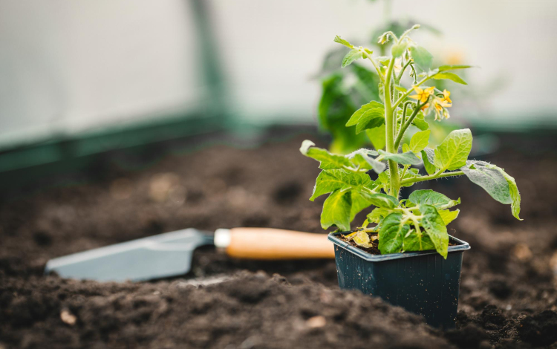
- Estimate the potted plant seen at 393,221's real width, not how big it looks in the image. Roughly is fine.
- 5 inches
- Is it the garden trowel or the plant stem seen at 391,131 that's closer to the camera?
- the plant stem
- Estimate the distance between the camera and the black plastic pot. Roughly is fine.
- 16 inches
